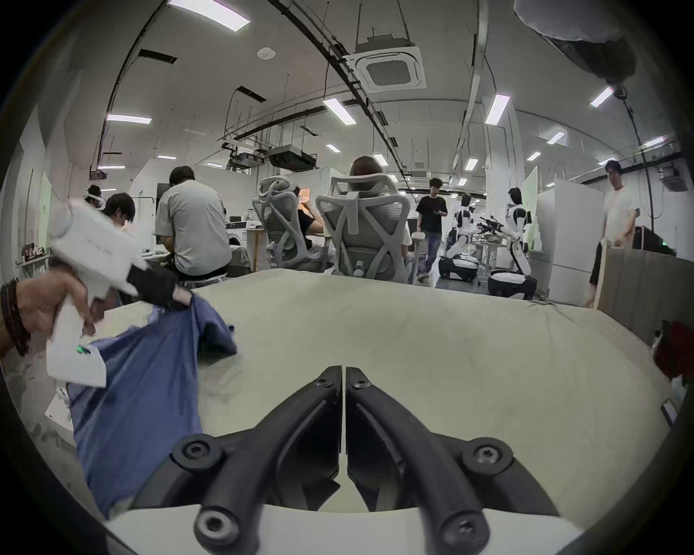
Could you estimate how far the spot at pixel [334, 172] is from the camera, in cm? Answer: The spot at pixel [334, 172] sits 628.3 cm from the camera.
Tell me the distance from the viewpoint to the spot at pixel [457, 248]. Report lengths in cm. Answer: The estimated depth of the spot at pixel [457, 248] from the camera is 325.4 cm.
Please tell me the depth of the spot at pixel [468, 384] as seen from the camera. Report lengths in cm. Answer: The spot at pixel [468, 384] appears at a camera distance of 29.0 cm.
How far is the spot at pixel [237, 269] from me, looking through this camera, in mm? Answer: The depth of the spot at pixel [237, 269] is 1843 mm.
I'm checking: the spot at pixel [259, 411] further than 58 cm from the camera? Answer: no
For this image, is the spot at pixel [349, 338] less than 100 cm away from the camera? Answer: yes
